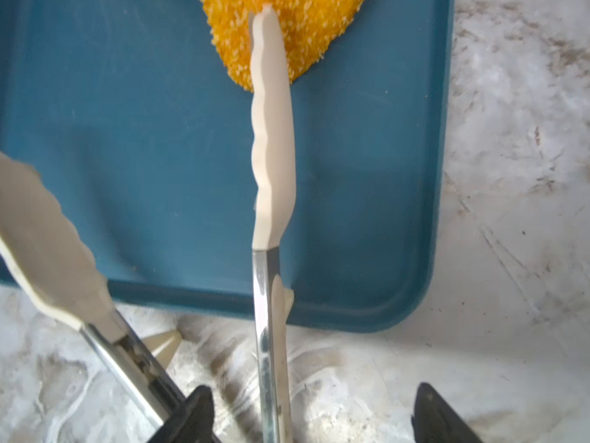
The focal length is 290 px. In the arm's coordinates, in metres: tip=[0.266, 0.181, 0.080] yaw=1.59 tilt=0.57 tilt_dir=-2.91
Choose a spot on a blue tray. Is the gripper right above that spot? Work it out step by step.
Blue tray: pixel (111, 102)
Going straight down, the gripper lands at: (326, 343)
Offset right in the image ≈ -0.128 m
Offset up in the image ≈ 0.131 m
Image right, in the arm's axes = (cos(yaw), sin(yaw)) = (cos(1.59), sin(1.59)) = (-0.019, 1.000)
Image up, in the arm's axes = (-sin(yaw), cos(yaw)) = (-1.000, -0.019)
Move = offset right · image right + offset up · image up = -0.128 · (-0.019, 1.000) + 0.131 · (-1.000, -0.019) = (-0.129, -0.130) m
Target = tip + move = (0.266, 0.181) + (-0.129, -0.130) = (0.137, 0.051) m
Length of the move = √((-0.129)² + (-0.130)²) = 0.183 m
Lined up (within 0.02 m)? 0.183 ≥ 0.02, so no
